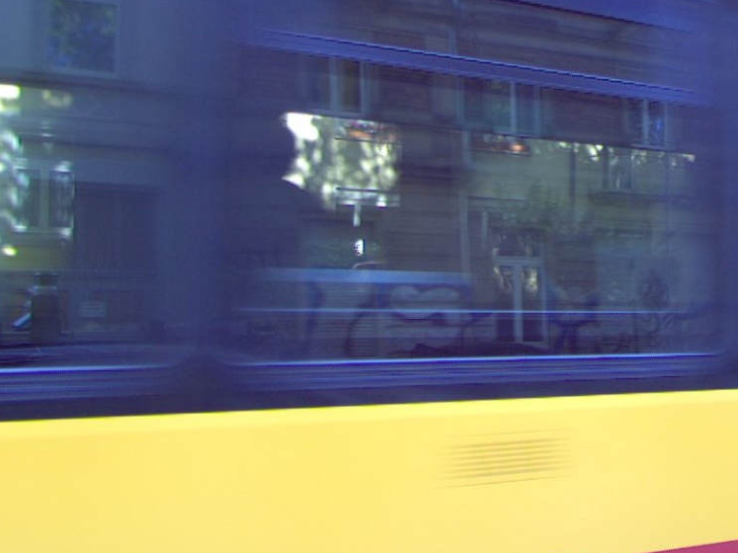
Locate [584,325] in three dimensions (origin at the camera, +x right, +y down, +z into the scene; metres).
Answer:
(0.75, 0.16, 3.30)

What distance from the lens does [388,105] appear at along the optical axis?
109 inches

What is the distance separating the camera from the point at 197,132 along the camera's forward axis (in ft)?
16.5

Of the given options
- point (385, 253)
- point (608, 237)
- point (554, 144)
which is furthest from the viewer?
point (554, 144)

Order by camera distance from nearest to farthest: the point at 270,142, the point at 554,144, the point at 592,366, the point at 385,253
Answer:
the point at 385,253
the point at 592,366
the point at 270,142
the point at 554,144

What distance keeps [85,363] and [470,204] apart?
1.12m

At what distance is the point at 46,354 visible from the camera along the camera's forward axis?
7.99 ft

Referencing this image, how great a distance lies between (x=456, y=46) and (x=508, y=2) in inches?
11.2

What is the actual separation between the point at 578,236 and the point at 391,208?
2426 mm

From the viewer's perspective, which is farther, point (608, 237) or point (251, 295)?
point (251, 295)

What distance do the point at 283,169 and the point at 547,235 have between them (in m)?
1.38

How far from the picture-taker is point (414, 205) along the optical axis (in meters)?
2.72

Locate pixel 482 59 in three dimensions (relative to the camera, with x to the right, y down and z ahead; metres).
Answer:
(0.34, -0.63, 2.91)

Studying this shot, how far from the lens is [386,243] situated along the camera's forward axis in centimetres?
269

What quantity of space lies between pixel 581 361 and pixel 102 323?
1378 millimetres

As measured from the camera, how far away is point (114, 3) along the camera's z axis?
454 centimetres

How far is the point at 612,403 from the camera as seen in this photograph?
2.99 metres

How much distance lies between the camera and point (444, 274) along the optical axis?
2781mm

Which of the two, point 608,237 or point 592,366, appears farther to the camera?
point 608,237

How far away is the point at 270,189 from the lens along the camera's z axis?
501 centimetres

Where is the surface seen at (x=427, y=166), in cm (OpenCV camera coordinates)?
(17, -30, 279)

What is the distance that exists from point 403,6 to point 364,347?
0.99 meters
